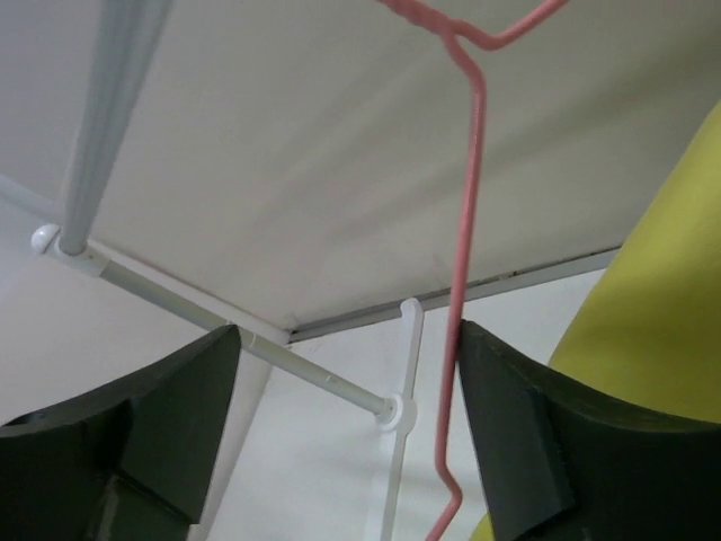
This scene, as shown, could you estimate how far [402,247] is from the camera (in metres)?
0.658

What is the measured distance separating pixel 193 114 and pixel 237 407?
719 millimetres

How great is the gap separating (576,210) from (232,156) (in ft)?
1.432

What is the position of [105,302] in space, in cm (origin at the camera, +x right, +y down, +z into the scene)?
(-54.9, 6.2, 94.2)

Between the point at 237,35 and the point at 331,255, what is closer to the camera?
the point at 237,35

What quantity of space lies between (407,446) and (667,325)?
488 millimetres

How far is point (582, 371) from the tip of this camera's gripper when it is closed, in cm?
9.3

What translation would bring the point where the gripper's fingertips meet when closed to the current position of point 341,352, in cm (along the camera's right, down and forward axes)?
(-3.5, 13.4, 72.0)

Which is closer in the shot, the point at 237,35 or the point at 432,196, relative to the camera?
the point at 237,35

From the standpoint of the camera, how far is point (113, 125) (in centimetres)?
21.7

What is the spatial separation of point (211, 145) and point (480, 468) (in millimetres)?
582

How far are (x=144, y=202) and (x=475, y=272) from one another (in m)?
0.595

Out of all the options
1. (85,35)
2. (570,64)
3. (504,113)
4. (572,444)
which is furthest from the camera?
(85,35)

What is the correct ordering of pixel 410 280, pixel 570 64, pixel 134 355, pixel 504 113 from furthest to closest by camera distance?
pixel 134 355, pixel 410 280, pixel 504 113, pixel 570 64

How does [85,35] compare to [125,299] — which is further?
[125,299]

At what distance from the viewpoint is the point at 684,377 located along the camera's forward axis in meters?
0.151

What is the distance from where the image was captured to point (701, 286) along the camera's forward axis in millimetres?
153

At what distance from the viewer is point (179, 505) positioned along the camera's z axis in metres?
0.100

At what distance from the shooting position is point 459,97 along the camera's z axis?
0.416 meters

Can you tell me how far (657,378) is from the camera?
0.507 feet

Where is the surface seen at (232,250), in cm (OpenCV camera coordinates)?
(-25.1, -4.4, 85.8)

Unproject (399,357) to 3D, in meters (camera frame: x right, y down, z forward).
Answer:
(0.057, 0.132, 0.700)

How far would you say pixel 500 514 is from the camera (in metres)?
0.103

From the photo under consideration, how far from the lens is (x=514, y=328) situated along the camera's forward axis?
548mm

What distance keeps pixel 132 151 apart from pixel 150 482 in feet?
2.285

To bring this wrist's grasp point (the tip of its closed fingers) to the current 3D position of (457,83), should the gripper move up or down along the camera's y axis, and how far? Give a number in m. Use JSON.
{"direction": "up", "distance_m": 0.192}

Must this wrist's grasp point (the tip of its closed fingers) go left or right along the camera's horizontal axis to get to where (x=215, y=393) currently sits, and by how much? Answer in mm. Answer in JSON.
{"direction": "left", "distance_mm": 36}
